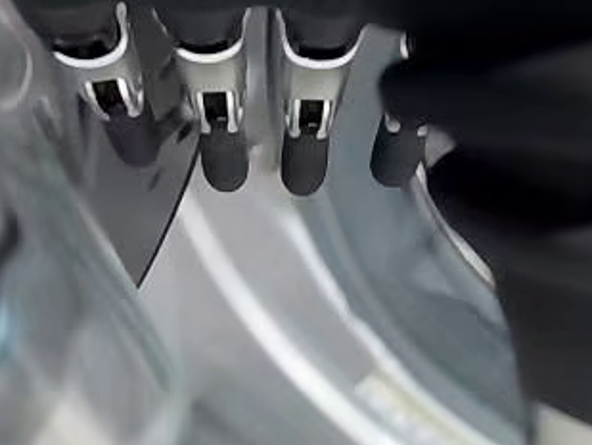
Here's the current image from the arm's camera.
Could you estimate how far the spot at x=336, y=52 is from the camera, in metres? Leave out the unit. -> 0.125
From where this photo was taken, how far away is the spot at x=462, y=373, in metres? Leave out the unit. -> 0.292
What's the distance to the spot at x=25, y=371 from the camera position, in metres? Leave out the unit. -> 0.453
Please give distance of the spot at x=535, y=363 from the spot at x=135, y=91. I need it in metres. Leave out the unit. -> 0.104
camera to the spot at x=535, y=363 distance pls
I need it in metres. Leave out the unit. -> 0.080
Give me the depth of the spot at x=121, y=39. I need it in metres. Leave out the unit. -> 0.117
How far away does the spot at x=135, y=91 sit from the point where this was shot, in metres? Leave out the unit. -> 0.140
